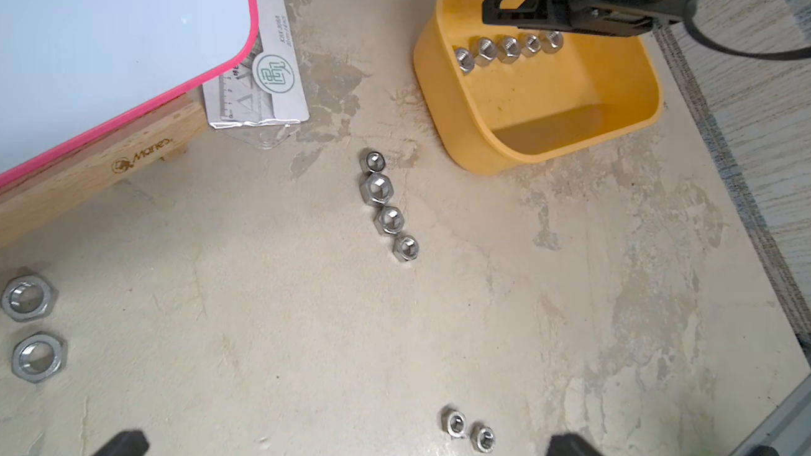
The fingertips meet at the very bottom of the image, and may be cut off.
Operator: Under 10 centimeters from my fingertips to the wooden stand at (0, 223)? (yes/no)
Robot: No.
